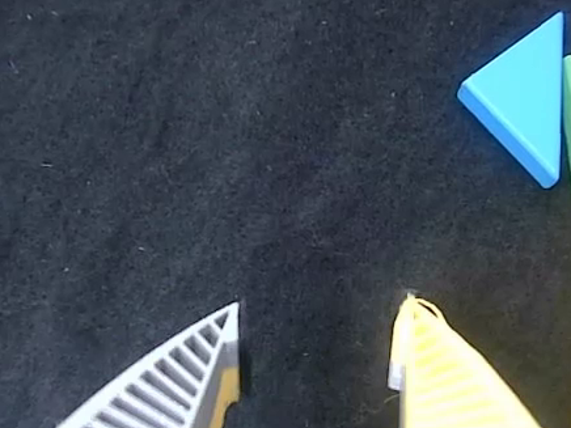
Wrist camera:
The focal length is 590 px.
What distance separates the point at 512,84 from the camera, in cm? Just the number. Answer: 15.2
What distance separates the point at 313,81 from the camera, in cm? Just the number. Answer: 16.2
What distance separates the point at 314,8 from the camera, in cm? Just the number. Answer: 16.8
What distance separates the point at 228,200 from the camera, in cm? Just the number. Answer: 15.5
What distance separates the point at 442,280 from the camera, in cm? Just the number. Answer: 14.7
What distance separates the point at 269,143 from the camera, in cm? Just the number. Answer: 15.9
